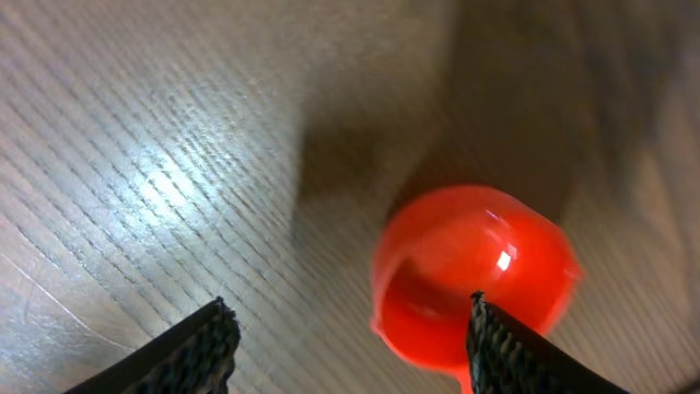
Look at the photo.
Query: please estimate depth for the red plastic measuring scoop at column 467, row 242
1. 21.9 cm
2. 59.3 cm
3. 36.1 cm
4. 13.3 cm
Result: 4
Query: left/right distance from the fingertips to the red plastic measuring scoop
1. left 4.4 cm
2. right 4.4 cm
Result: 2
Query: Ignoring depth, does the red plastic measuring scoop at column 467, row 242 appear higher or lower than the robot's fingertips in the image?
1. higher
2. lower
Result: 1
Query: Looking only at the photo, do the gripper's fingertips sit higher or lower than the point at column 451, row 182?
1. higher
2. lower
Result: 2
